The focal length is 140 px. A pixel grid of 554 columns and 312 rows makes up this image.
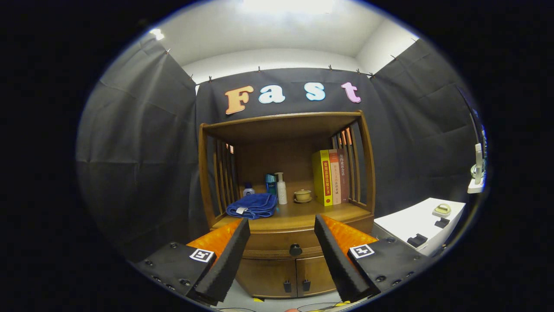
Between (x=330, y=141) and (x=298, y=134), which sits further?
(x=330, y=141)

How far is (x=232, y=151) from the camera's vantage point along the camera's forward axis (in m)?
0.75

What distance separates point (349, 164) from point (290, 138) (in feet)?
1.10

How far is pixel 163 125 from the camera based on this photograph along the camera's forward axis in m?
0.68

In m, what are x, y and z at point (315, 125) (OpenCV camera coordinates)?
(0.140, -0.166, 0.543)

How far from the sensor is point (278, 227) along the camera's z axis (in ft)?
1.34

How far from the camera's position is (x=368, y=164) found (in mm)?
417

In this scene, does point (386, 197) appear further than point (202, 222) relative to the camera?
Yes

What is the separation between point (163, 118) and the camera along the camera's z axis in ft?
2.25

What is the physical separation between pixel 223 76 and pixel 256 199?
148.0cm

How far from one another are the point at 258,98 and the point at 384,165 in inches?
53.41

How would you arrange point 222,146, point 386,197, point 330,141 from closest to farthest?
point 222,146
point 330,141
point 386,197

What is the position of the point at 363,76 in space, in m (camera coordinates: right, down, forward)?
(1.024, -1.203, 1.198)

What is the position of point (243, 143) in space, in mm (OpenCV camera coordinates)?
(-200, -111, 735)

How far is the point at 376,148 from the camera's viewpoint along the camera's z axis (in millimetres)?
1084

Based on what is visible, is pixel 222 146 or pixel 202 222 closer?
pixel 222 146

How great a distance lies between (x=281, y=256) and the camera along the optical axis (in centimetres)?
36.1

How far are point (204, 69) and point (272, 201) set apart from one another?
6.237 ft

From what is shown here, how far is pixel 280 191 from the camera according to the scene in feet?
2.36

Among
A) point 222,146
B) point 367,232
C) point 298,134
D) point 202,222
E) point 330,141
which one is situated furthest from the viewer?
point 202,222

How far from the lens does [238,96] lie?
1137mm

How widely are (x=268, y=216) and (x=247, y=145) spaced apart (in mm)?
469

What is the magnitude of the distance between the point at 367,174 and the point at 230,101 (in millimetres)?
1244
